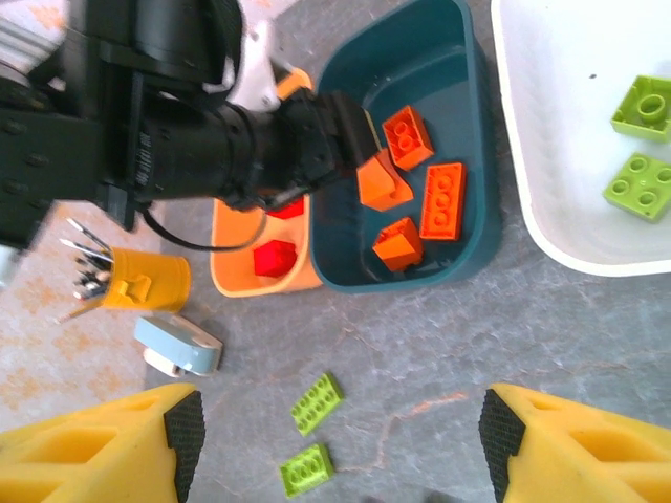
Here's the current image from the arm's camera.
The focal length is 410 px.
If a vertical crop line were drawn between the small green brick seen at x=308, y=468 and the orange brick seen at x=446, y=178, which side, right or left, should you keep to retain the orange brick seen at x=446, y=178?
Answer:
right
Before grasping, the arm should get the green lego seen at x=640, y=189 into the image centre. Should the camera yaw right or left?
Answer:
right
Because of the orange brick seen at x=446, y=178, which side of the frame is the risky lane, right or left?
Answer:
right
If you index the photo as a matrix with rows counted from the top, does the small green brick seen at x=308, y=468 sit in a later row than the orange brick seen at x=446, y=178?
Answer:
yes
When the gripper slides sideways to push the green lego seen at x=640, y=189, which side of the gripper leads, right or left, from the camera's view?
Answer:
right
